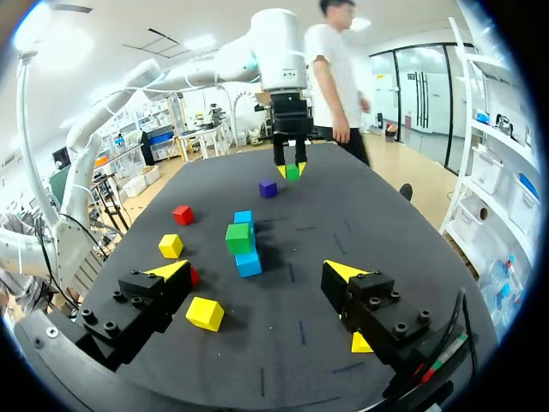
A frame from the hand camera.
Side to side, the width of the green cube seen at (x=238, y=233) is about 3.2 centimetres.
In the real scene, the red cube seen at (x=184, y=216) and the yellow cube seen at (x=204, y=313) are separated by 23.2 centimetres, point to point.
Between the yellow cube seen at (x=204, y=313) and the red cube seen at (x=184, y=216), the one more in the foreground is the yellow cube.
